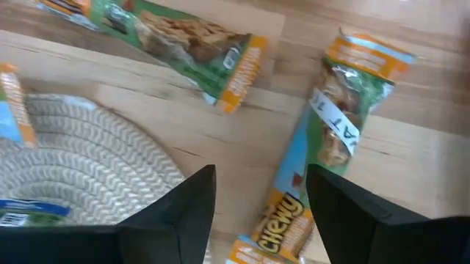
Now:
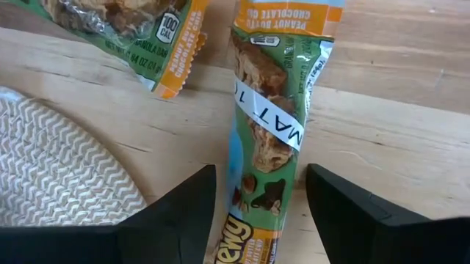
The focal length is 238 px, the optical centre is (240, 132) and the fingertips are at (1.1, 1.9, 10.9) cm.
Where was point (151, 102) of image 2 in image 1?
[207, 115]
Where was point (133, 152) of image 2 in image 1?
[189, 156]
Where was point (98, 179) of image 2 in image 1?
[157, 177]
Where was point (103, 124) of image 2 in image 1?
[164, 131]
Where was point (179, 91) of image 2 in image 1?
[237, 107]
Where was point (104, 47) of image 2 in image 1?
[181, 70]
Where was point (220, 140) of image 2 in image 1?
[265, 148]
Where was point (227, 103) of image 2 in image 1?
[274, 120]
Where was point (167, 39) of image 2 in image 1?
[229, 66]
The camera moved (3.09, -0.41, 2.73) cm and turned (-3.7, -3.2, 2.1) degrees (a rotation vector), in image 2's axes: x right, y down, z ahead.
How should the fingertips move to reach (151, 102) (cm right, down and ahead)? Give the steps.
Match in image 1: (207, 115)
Lens distortion: small
With the camera's turn undone = (207, 115) rotated by (3.7, 3.2, -2.1) degrees = (219, 101)
Disparity in x = 219 - 151 = 68 px
Pixels from centre = 219 - 240 = -21 px
Depth = (focal length · move right - pixels from centre · move ahead) / disparity = (238 · 3.09 - (-21) · 2.73) / 68 = (735.42 - (-57.33)) / 68 = 792.75 / 68 = 11.7 cm
Right of the camera = (x - centre x) · depth / focal length = (151 - 240) · 11.7 / 238 = -4.4 cm
Down from the camera = (y - centre y) · depth / focal length = (102 - 132) · 11.7 / 238 = -1.5 cm
From the fingertips = (right, down, depth) - fingertips = (-4.4, -1.5, 11.7) - (1.1, 1.9, 10.9) = (-5.5, -3.4, 0.8) cm
Between the fingers? no
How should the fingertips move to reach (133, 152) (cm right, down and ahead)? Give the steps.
Match in image 1: (189, 156)
Lens distortion: small
With the camera's turn undone = (189, 156) rotated by (3.7, 3.2, -2.1) degrees = (204, 142)
Disparity in x = 204 - 133 = 71 px
Pixels from centre = 204 - 240 = -36 px
Depth = (focal length · move right - pixels from centre · move ahead) / disparity = (238 · 3.09 - (-36) · 2.73) / 71 = (735.42 - (-98.28)) / 71 = 833.7 / 71 = 11.7 cm
Right of the camera = (x - centre x) · depth / focal length = (133 - 240) · 11.7 / 238 = -5.3 cm
Down from the camera = (y - centre y) · depth / focal length = (152 - 132) · 11.7 / 238 = 1.0 cm
From the fingertips = (right, down, depth) - fingertips = (-5.3, 1.0, 11.7) - (1.1, 1.9, 10.9) = (-6.4, -0.9, 0.8) cm
Between the fingers? no
